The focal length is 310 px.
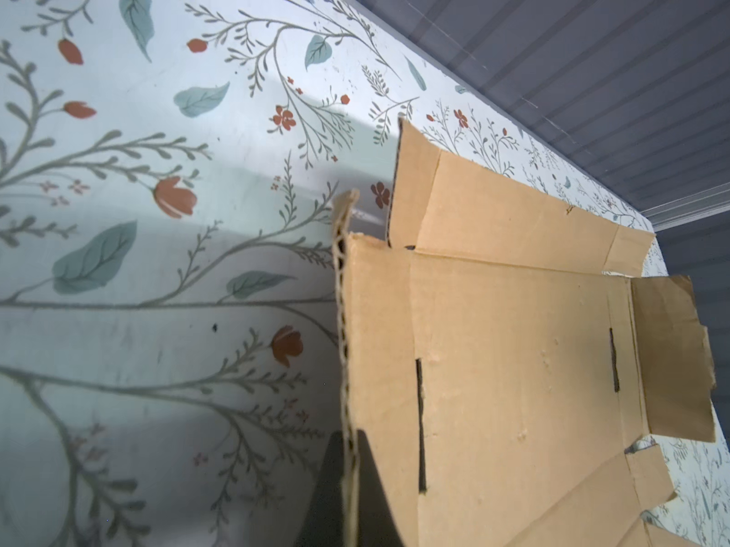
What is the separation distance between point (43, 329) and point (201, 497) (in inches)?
2.84

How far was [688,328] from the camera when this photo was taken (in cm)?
33.1

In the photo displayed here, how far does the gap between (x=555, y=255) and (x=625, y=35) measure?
0.822 ft

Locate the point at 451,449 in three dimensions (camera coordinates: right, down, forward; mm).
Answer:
(44, 85, 161)

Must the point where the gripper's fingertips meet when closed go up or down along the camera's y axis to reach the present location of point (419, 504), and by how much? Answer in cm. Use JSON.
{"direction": "down", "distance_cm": 5.1}

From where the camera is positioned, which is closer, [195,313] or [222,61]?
[195,313]

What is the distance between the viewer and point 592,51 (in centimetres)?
33.9

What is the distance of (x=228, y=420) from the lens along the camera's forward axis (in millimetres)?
114

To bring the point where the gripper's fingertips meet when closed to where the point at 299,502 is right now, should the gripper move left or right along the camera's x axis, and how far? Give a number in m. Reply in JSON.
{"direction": "left", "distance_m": 0.020}

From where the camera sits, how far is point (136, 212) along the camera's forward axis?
11.2cm

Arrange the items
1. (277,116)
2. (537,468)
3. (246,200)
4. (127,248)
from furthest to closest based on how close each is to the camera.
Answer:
1. (537,468)
2. (277,116)
3. (246,200)
4. (127,248)

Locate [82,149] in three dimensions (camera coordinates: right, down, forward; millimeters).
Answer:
(-104, -43, 106)

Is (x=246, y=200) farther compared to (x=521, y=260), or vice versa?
(x=521, y=260)

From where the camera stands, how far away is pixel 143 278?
0.355 ft

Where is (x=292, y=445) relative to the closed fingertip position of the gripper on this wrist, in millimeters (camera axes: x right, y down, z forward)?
(-24, 16, 32)

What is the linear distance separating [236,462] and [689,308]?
0.436 m

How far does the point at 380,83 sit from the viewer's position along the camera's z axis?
226 mm

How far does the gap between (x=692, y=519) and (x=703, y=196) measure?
0.566 m

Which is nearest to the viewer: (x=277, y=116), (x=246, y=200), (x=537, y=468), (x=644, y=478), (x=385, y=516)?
(x=385, y=516)

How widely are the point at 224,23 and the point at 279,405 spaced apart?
181 mm

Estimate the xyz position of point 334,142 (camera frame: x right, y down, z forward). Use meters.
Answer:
(-0.019, -0.073, 0.183)

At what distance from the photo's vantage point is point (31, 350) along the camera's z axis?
86mm

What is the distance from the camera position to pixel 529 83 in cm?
37.0

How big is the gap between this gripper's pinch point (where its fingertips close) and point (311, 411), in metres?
0.044

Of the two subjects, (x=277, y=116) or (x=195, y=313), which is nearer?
(x=195, y=313)

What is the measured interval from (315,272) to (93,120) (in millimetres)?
105

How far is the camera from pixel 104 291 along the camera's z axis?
0.100 m
